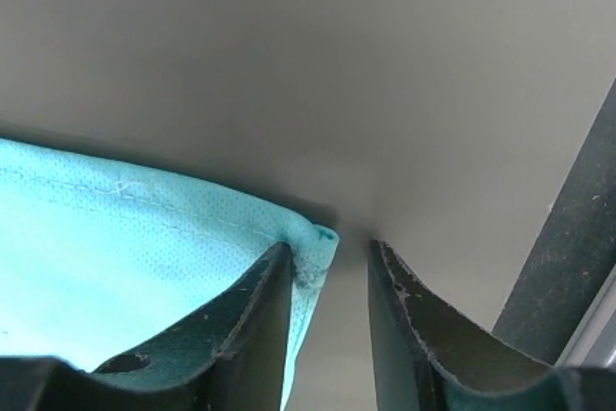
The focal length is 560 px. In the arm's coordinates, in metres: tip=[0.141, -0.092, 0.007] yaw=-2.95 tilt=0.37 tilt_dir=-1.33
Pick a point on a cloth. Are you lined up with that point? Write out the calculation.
Cloth: pixel (23, 249)
Going straight down, the gripper lands at: (327, 252)
Gap right in the image ≈ -0.080 m
Gap up in the image ≈ 0.000 m
Image right, in the arm's axes = (cos(yaw), sin(yaw)) = (cos(-2.95), sin(-2.95)) = (-0.982, -0.190)
Image up, in the arm's axes = (-sin(yaw), cos(yaw)) = (0.190, -0.982)
Move = gap right × image right + gap up × image up = -0.080 × (-0.982, -0.190) + 0.000 × (0.190, -0.982) = (0.079, 0.015) m
New position = tip + move = (0.141, -0.092) + (0.079, 0.015) = (0.220, -0.077) m
Length of the move = √(0.079² + 0.015²) = 0.080 m
Lined up (within 0.02 m)? 0.080 ≥ 0.02, so no
